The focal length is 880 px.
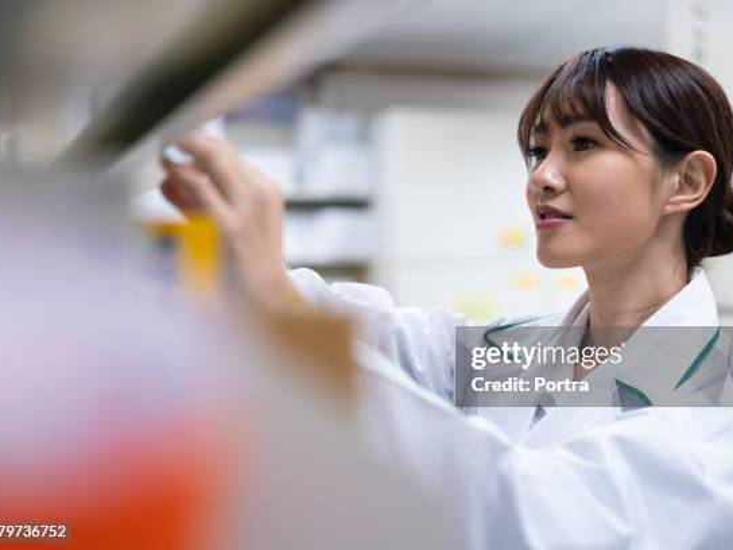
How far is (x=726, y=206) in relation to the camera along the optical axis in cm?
90

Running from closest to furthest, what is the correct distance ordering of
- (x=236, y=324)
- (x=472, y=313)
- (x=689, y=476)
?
1. (x=236, y=324)
2. (x=689, y=476)
3. (x=472, y=313)

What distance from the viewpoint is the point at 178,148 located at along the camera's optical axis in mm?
377

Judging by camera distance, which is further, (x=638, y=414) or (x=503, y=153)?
(x=503, y=153)

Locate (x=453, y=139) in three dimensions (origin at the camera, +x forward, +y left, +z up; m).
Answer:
(3.59, -0.35, 0.55)

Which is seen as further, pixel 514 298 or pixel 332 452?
pixel 514 298

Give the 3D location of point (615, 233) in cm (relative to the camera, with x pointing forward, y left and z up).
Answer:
(79, -22, 4)

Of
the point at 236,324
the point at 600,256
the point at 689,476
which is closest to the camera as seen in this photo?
the point at 236,324

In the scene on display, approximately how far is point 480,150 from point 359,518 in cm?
333

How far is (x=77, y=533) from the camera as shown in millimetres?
311

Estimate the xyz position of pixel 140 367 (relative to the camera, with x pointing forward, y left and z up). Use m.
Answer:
(0.30, 0.08, -0.03)

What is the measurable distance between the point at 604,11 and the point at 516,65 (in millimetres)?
723

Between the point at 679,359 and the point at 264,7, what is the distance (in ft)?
2.08

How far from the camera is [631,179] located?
0.78 m

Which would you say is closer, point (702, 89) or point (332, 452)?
point (332, 452)

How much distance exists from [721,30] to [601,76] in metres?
0.85

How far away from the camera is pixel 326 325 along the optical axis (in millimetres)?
305

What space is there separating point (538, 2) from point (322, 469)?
3.20 meters

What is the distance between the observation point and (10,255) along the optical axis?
291 millimetres

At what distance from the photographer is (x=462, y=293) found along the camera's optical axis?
3.64 metres

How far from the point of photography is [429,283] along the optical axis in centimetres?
359

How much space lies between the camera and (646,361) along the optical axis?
78 cm

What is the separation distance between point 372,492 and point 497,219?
3.30 m
